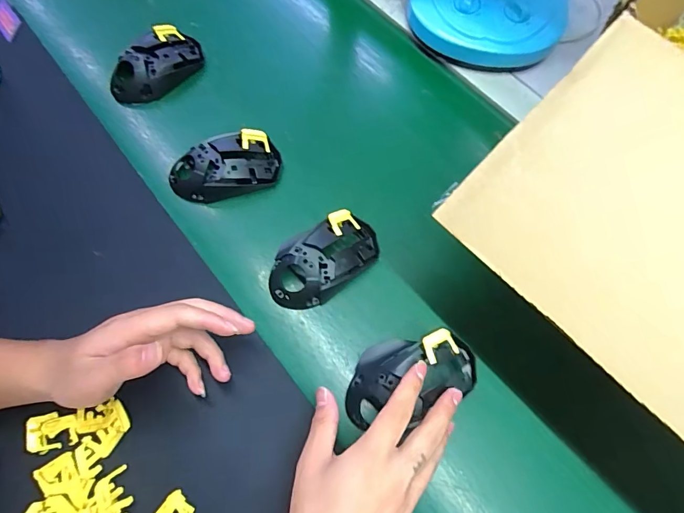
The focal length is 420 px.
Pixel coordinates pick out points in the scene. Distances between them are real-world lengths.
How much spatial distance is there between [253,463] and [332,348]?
0.117 metres

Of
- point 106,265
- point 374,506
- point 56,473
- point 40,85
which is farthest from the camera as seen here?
point 40,85

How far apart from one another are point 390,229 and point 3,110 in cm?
45.1

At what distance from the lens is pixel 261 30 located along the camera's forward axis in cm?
82.4

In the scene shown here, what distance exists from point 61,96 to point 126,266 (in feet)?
0.728

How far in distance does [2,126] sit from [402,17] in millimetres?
497

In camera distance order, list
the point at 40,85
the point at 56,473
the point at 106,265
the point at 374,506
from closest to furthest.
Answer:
the point at 374,506 → the point at 56,473 → the point at 106,265 → the point at 40,85

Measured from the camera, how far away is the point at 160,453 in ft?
1.137

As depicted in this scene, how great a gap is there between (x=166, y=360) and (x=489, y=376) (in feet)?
0.950

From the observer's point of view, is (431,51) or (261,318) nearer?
(261,318)

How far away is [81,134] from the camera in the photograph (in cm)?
46.2

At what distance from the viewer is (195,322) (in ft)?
1.016

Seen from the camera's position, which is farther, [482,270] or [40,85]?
[40,85]

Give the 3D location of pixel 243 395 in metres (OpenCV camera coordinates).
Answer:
(-0.088, 0.125, 0.374)

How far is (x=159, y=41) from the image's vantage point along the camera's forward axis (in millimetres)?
490

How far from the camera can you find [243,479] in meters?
0.339

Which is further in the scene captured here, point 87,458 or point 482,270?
point 482,270

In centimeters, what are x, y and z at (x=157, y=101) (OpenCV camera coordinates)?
(-22.0, -18.6, 50.0)

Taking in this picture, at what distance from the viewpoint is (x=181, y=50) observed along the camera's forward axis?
491 millimetres

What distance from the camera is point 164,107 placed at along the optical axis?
1.658 ft

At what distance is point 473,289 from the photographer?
1.421ft

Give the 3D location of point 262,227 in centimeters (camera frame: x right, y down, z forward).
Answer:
(-8.4, -3.0, 44.3)

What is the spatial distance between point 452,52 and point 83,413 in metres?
0.555
